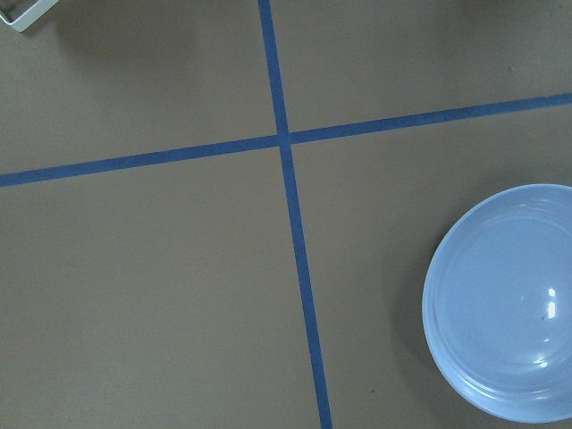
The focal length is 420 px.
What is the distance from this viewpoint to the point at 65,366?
35.2cm

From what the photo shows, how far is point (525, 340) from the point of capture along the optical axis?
36.7cm

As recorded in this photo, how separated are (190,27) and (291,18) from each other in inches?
3.35

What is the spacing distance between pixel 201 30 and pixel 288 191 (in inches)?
6.03

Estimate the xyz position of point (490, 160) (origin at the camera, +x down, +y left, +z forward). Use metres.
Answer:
(-0.050, -0.179, 0.364)

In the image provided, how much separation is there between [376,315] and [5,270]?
318mm

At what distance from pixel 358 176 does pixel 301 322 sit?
135 millimetres

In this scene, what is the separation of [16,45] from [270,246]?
26.9cm

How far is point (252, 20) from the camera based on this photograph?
35.0 centimetres

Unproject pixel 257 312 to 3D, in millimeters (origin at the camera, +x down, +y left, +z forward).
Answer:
(82, 25, 358)

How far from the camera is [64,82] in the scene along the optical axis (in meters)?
0.345

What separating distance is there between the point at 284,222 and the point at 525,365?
0.812ft

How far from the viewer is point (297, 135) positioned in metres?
0.355

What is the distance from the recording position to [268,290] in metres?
0.358

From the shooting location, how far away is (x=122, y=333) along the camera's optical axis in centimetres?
35.3

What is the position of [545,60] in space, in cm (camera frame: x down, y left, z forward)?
(-13.7, -22.7, 36.2)

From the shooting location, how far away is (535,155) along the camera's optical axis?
1.200 feet

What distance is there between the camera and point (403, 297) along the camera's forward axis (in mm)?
366
